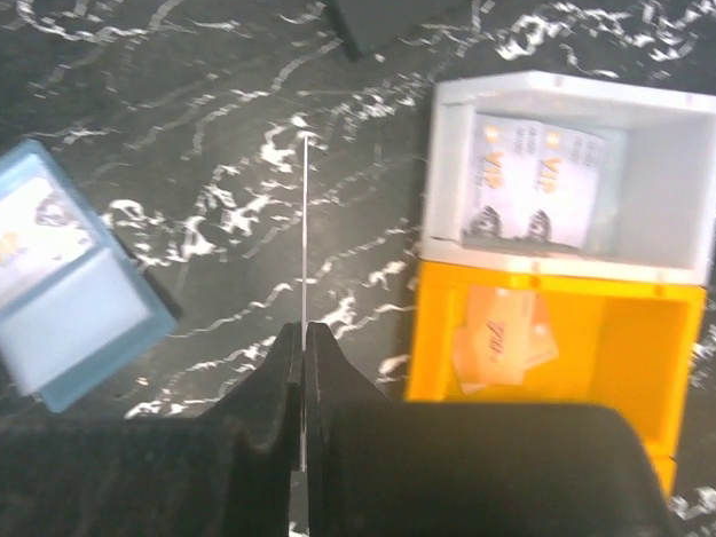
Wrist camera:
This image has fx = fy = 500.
the white rounded box at (667, 129) camera depth ... 344 millimeters
the white rounded box at (667, 129) ↔ the white credit card at (573, 150) distance ... 59 millimeters
the white credit card at (573, 150) z-depth ... 375 millimeters
longest extent of the white credit card at (573, 150) ... 86 millimeters
